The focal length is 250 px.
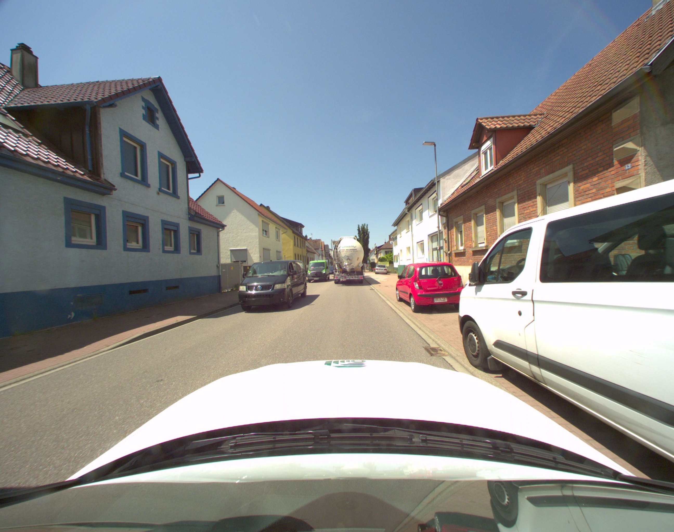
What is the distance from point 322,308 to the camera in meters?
9.22

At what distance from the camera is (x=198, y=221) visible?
536 inches

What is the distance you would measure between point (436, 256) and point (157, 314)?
15335mm

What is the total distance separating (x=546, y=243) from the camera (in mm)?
2351

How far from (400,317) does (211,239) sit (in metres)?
12.9

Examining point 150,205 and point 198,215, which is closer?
point 150,205

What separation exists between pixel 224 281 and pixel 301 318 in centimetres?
1221

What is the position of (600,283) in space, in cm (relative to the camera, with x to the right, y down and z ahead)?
(184, 13, 179)

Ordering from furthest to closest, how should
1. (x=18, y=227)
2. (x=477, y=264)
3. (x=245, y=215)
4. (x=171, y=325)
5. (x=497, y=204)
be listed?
(x=245, y=215)
(x=497, y=204)
(x=171, y=325)
(x=477, y=264)
(x=18, y=227)

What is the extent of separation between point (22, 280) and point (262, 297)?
7516mm

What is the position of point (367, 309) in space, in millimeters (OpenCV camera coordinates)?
(922, 1572, 8933)

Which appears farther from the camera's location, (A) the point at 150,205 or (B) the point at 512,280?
(A) the point at 150,205

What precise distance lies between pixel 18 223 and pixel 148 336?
5.33 m

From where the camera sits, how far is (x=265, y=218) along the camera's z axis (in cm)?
2476

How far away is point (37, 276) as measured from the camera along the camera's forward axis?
214 cm

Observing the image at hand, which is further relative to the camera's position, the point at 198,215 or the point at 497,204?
the point at 198,215

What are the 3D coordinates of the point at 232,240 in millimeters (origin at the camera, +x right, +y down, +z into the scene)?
(-10387, -2294, 23933)

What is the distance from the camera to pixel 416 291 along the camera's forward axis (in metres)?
7.64

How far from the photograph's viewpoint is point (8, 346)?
1.88 meters

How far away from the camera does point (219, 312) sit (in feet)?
31.5

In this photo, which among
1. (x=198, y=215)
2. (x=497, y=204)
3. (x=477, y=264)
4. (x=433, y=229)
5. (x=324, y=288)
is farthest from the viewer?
(x=324, y=288)

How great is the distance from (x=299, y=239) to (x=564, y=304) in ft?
139

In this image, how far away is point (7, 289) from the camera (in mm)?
1910
